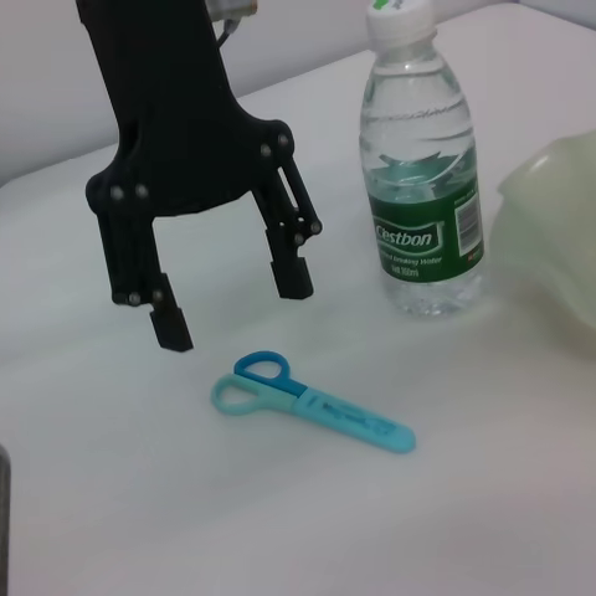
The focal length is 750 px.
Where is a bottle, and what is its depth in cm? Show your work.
Location: (424, 163)
Endpoints: (361, 161), (475, 152)
Span in pixels = sqrt((475 - 361)**2 + (161 - 152)**2) = 114 px
Physical span ~ 5.8 cm
Depth = focal length * physical span / span in pixels = 750 * 5.8 / 114 = 38.2 cm
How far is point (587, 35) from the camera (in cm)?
69.7
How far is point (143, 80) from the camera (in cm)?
28.3
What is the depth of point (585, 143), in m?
0.456
